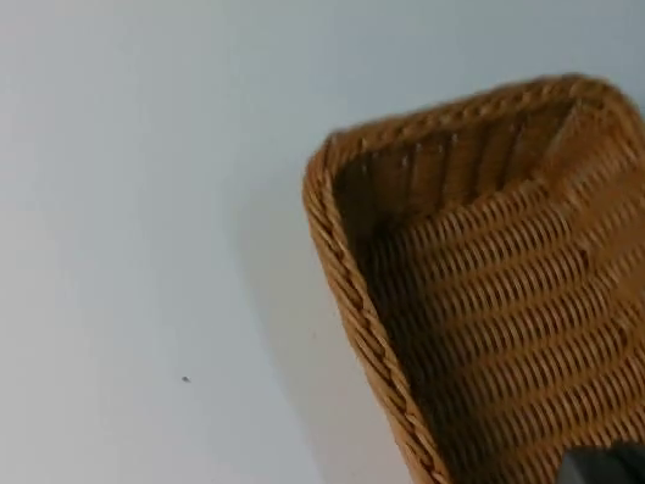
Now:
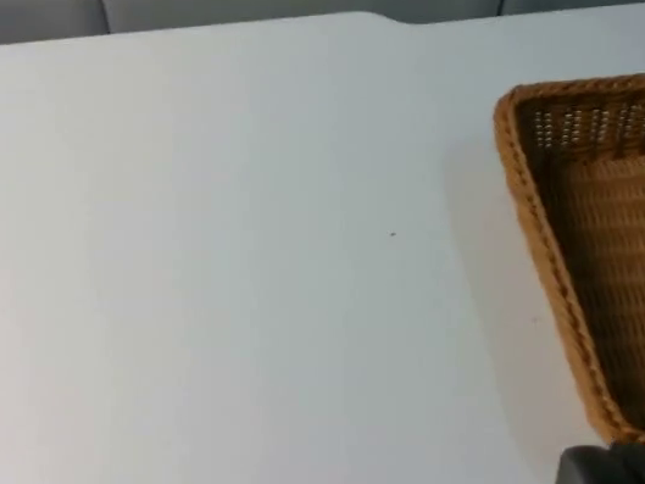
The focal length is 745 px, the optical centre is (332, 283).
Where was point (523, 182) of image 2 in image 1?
[362, 318]
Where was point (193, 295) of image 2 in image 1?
out of view
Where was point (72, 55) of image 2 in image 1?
out of view
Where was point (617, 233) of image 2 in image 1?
[483, 327]
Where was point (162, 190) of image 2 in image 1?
out of view
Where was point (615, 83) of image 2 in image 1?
[465, 111]
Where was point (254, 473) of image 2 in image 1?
out of view
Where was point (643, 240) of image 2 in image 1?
[516, 332]
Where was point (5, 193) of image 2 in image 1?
out of view
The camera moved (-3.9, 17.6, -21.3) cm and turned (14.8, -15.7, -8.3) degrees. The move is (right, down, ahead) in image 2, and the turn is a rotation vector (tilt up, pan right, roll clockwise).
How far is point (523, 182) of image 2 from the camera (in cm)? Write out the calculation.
Same point in image 1: (362, 318)
Lens distortion: small
Without the rotation = (362, 318) rotated by (-14.8, 15.7, 8.3) degrees = (560, 546)
Shift in y = 546 − 182 = 364 px
Pixels from centre = 546 − 283 = 263 px
Depth = (focal length × move down − pixels from centre × move ahead) ÷ shift = (745 × 17.6 − 263 × (-21.3)) ÷ 364 = (13112 − (-5601.9)) ÷ 364 = 18713.9 ÷ 364 = 51.4 cm
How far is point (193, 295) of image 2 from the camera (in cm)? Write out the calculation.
Same point in image 1: out of view, so can't triangulate
Depth by eye ≈ 52.6 cm
